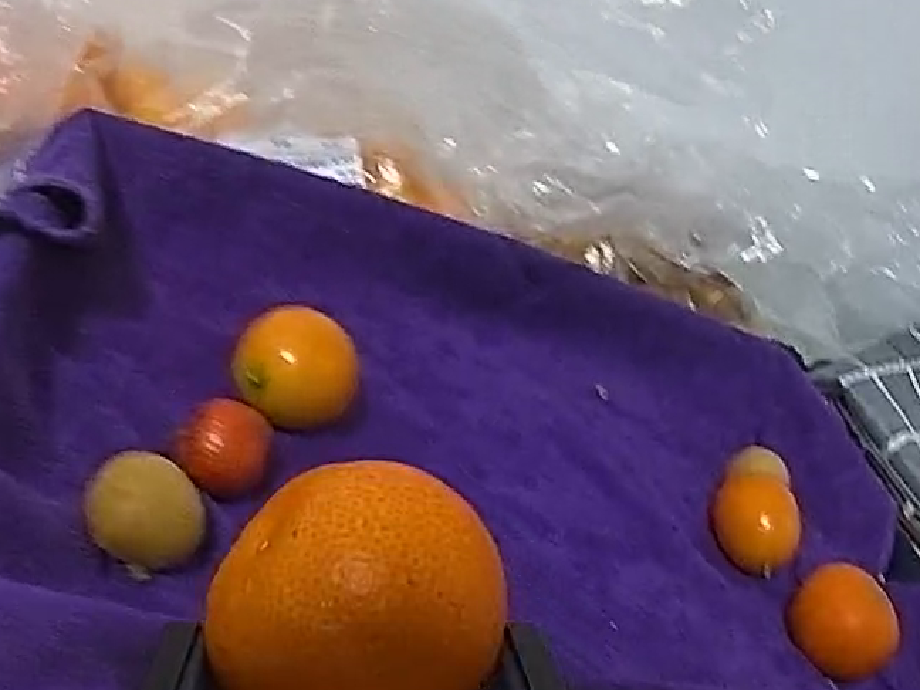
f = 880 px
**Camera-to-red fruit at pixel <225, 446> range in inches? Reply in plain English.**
About 8.1 inches from the camera.

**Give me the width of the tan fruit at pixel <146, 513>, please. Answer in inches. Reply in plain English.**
Around 1.1 inches across.

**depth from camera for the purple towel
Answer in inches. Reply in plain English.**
The purple towel sits about 13.1 inches away.

